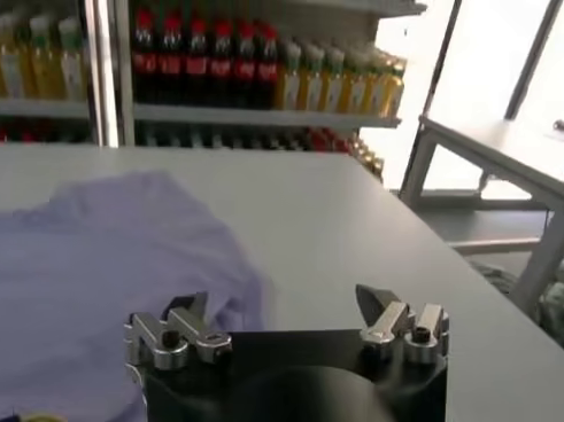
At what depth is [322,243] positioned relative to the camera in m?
0.45

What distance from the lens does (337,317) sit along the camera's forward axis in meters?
0.34

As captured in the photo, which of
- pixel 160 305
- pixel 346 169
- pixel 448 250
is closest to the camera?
pixel 160 305

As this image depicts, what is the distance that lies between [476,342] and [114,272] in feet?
1.10

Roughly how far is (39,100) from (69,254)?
0.88 meters

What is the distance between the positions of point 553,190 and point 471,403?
2.191 feet

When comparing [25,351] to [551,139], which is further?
[551,139]

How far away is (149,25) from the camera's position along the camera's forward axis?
102.8 centimetres

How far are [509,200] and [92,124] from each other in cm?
251.0

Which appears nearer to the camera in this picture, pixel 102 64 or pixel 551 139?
pixel 102 64

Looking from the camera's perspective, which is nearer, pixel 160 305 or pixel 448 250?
pixel 160 305

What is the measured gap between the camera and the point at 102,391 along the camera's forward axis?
9.65 inches

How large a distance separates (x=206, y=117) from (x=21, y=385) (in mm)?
987

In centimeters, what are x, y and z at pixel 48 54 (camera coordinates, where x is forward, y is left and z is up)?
(99.6, 62.0, 41.6)

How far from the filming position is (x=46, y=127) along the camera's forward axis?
1192 mm

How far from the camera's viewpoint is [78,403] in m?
0.24

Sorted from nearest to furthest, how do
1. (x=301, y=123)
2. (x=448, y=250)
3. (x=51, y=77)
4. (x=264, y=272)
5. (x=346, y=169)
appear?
(x=264, y=272)
(x=448, y=250)
(x=346, y=169)
(x=51, y=77)
(x=301, y=123)

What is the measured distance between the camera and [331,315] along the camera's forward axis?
1.128ft

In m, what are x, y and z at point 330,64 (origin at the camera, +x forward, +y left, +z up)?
(1.190, -0.149, 0.455)

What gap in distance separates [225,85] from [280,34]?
1.255 ft

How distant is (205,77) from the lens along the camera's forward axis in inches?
44.07

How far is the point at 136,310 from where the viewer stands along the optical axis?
0.31m

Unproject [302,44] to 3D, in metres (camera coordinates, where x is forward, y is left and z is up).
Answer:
(1.241, -0.066, 0.542)
